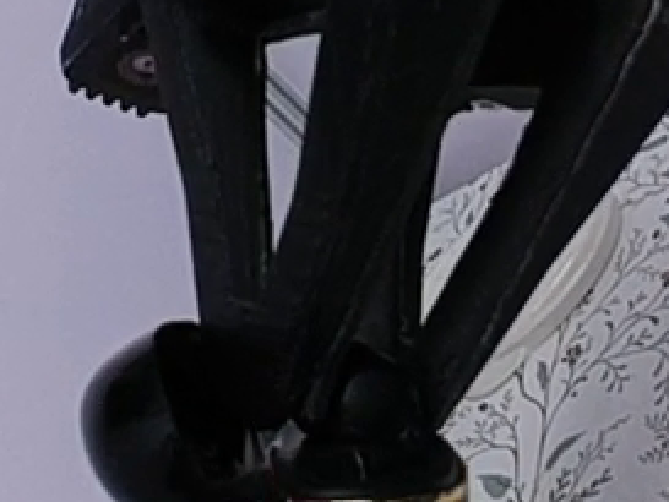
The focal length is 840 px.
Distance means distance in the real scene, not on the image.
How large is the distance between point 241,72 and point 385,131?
3.9 cm

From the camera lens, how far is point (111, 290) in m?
0.749

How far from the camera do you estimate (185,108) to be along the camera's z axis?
0.393 ft

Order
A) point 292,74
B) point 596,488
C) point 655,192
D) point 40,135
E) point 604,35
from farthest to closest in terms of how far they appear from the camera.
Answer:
point 292,74 → point 40,135 → point 655,192 → point 596,488 → point 604,35

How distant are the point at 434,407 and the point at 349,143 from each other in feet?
0.164

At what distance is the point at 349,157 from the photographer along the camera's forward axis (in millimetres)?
94

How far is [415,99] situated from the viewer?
0.092 meters

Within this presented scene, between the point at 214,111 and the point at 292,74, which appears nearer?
the point at 214,111

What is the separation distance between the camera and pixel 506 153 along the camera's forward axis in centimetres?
84.0

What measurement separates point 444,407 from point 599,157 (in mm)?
44

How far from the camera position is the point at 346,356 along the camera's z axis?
107 millimetres

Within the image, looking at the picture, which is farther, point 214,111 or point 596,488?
point 596,488

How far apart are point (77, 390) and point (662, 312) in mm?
487

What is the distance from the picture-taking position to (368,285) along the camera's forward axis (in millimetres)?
101

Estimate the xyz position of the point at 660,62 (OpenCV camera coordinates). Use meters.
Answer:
(0.049, -0.028, 0.117)

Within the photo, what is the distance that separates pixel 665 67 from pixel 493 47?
28mm

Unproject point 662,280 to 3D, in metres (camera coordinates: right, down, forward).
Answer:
(0.188, 0.020, 0.456)

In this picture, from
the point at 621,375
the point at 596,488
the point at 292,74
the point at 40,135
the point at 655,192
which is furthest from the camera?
the point at 292,74

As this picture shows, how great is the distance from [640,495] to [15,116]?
0.631 metres

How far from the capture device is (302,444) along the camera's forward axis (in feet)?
0.305

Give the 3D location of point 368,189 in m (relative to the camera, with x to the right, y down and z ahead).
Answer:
(0.004, -0.007, 0.095)

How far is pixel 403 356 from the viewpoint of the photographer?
0.429 ft

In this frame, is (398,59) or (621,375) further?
(621,375)
